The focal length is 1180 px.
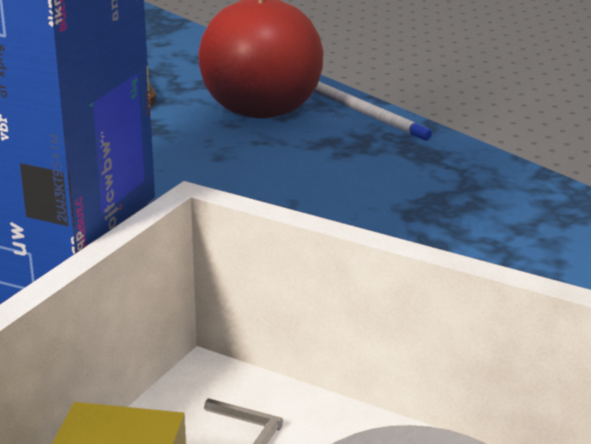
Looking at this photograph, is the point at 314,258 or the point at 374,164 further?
the point at 374,164

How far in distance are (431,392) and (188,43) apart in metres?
0.467

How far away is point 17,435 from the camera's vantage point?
411 millimetres

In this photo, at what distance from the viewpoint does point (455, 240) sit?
23.62 inches

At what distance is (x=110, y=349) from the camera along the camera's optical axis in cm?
45.0

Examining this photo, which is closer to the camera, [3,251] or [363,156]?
[3,251]

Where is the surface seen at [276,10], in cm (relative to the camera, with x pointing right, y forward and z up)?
(-1.1, 70.6, 12.6)

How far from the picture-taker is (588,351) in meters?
0.412

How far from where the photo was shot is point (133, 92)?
0.455 metres

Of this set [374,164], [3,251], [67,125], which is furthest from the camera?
[374,164]

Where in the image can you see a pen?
(374, 111)

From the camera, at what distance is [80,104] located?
1.382 feet

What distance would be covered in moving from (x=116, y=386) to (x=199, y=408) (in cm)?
3.5

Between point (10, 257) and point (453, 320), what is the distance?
17.0 cm

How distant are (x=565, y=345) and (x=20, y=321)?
189 mm

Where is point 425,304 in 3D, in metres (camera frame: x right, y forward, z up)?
(0.048, 0.439, -0.031)

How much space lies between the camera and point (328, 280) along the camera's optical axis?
458 mm

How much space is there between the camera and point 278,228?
0.460 meters
